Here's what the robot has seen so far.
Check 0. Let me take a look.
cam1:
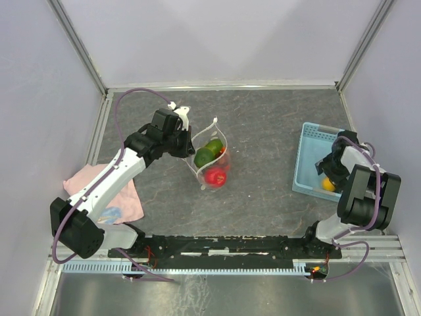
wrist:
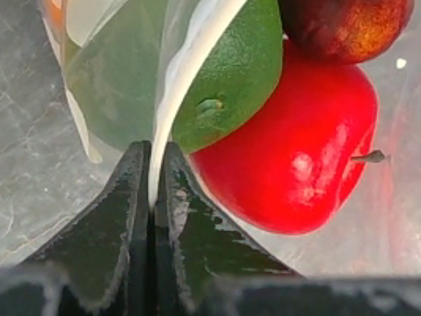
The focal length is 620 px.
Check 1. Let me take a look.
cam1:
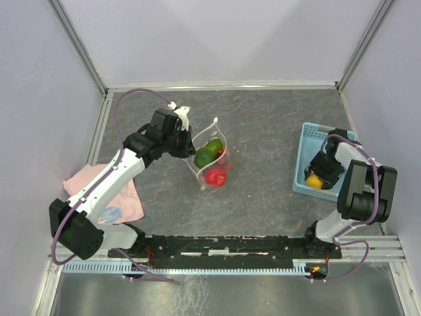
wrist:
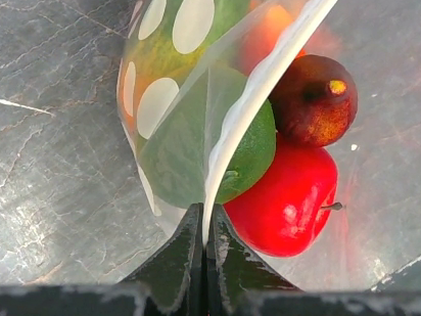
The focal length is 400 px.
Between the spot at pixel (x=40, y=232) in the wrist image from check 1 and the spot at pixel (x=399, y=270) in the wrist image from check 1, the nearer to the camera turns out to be the spot at pixel (x=40, y=232) in the wrist image from check 1.
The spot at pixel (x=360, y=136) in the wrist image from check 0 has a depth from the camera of 25 cm.
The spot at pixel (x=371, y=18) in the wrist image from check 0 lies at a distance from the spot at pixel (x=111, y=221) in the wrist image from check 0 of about 15 cm.
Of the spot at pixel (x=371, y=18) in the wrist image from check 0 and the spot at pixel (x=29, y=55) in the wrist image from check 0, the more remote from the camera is the spot at pixel (x=29, y=55) in the wrist image from check 0.
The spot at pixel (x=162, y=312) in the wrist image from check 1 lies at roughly 4 cm from the camera.
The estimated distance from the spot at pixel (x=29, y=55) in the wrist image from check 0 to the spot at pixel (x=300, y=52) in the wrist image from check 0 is 14 cm.
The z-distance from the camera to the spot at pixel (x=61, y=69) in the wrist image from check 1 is 29 cm.
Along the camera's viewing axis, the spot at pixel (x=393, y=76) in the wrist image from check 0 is 39 cm out.
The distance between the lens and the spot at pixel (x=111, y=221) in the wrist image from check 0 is 10 cm.
